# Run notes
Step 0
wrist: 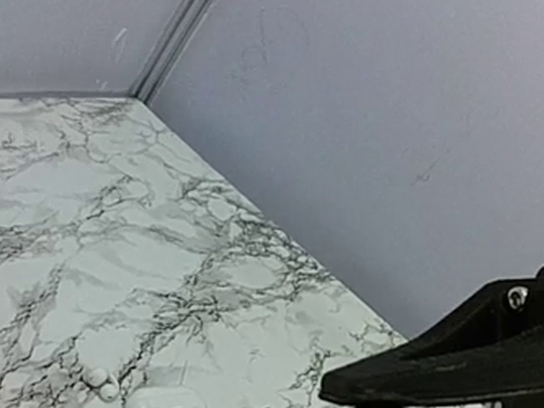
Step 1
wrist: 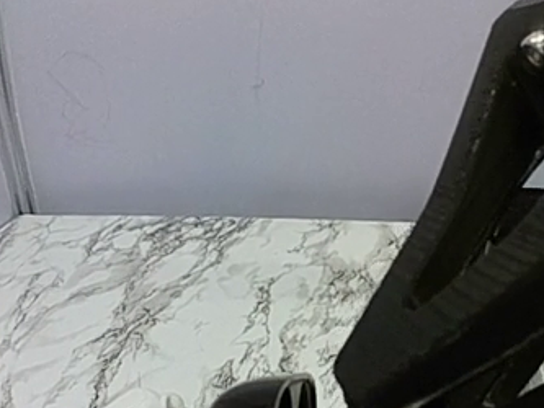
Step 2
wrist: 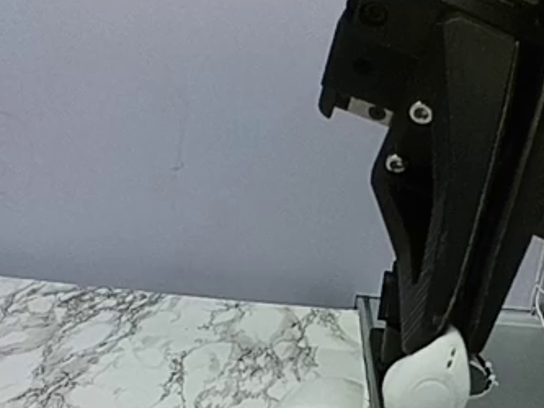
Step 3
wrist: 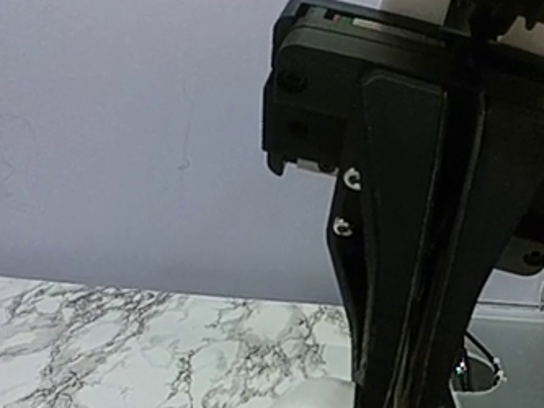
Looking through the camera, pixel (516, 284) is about 77.7 cm away.
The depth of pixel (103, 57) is 77.0 cm.
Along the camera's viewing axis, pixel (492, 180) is 11.2 cm out.
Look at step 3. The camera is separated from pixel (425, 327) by 10.6 cm.
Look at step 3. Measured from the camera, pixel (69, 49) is 77.4 cm away.
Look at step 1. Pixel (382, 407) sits 6.8 cm from the camera.
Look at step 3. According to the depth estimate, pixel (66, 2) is 75.7 cm from the camera.
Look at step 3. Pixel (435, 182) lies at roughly 11.3 cm from the camera.
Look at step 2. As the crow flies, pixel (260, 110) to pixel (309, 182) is 12.2 cm.
